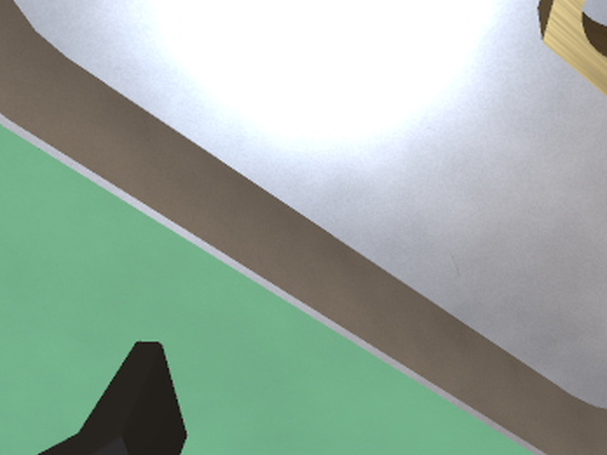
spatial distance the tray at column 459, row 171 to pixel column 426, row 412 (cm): 11.0
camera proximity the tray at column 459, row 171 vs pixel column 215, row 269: tray at column 459, row 171
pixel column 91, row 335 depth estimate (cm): 30.3
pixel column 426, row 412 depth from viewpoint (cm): 30.0
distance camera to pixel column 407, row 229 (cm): 24.6
